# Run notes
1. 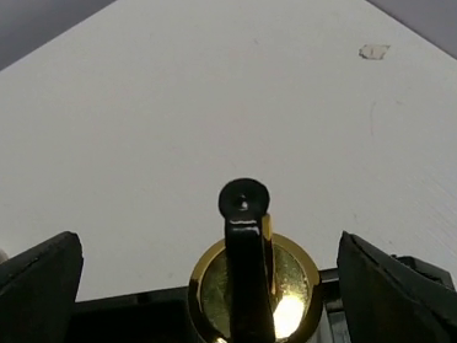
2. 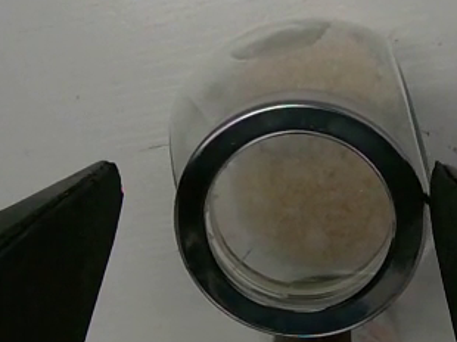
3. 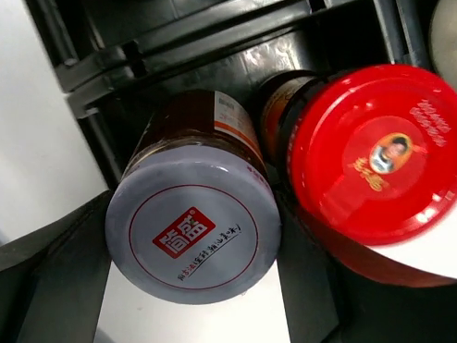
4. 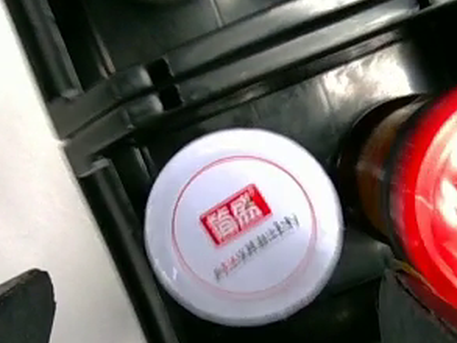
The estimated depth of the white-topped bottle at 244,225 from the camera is seven inches.
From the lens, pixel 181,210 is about seven inches away.
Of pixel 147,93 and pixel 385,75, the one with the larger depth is pixel 385,75.
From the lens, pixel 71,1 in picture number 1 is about twenty-three inches away.
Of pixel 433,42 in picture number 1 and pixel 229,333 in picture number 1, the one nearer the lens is pixel 229,333 in picture number 1.
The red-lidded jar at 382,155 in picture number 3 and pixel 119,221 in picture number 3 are four inches apart.
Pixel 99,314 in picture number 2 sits twelve inches from the camera.
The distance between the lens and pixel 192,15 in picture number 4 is eleven inches.
